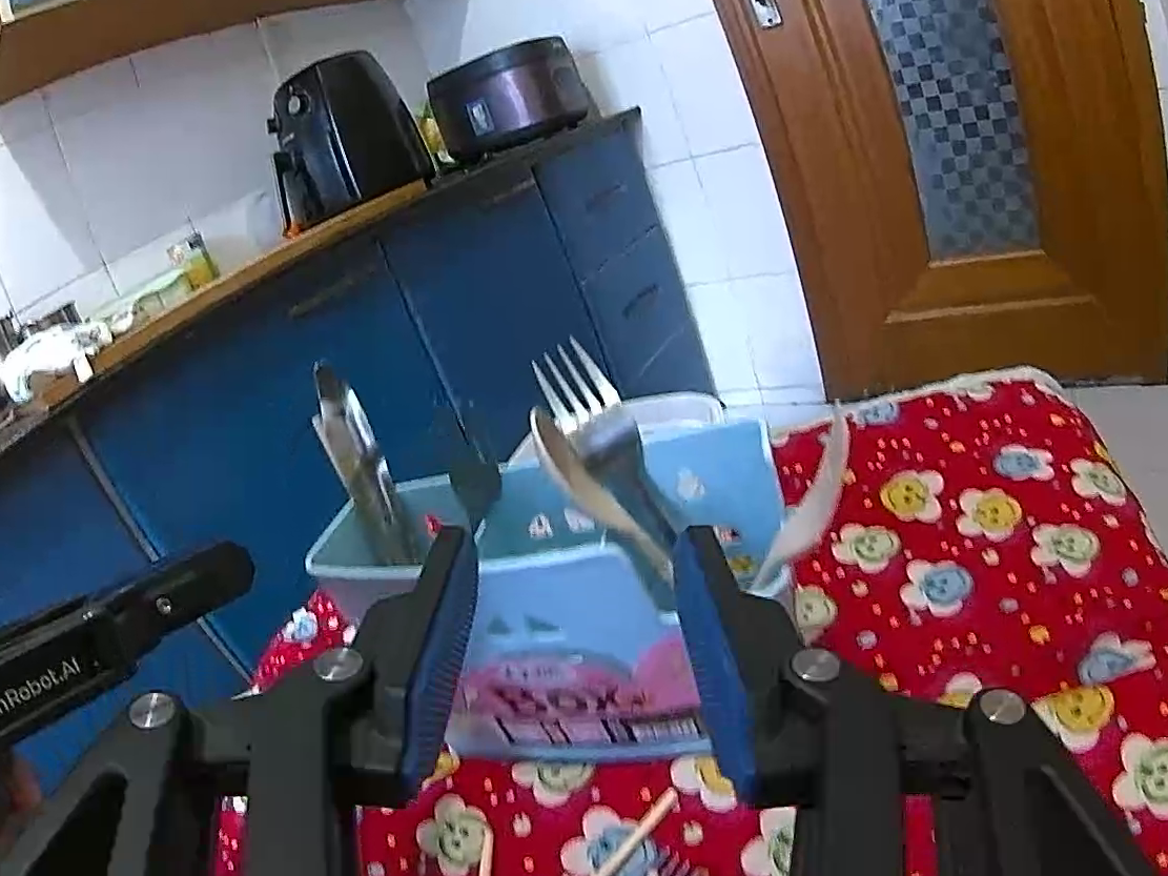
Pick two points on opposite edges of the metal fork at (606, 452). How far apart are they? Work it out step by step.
Real span ≈ 2.5 cm
Edges: (586, 466), (640, 431)
Span in pixels = √((640 − 586)² + (466 − 431)²) = 64 px
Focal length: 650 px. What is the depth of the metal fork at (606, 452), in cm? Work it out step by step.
Distance from the camera = focal length × real span / span in pixels = 650 × 2.5 / 64 = 25.4 cm
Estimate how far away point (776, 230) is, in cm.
135.3
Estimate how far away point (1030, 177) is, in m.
0.98
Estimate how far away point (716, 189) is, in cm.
137.4
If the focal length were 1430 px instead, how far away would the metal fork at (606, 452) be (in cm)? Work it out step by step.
Distance from the camera = focal length × real span / span in pixels = 1430 × 2.5 / 64 = 55.9 cm
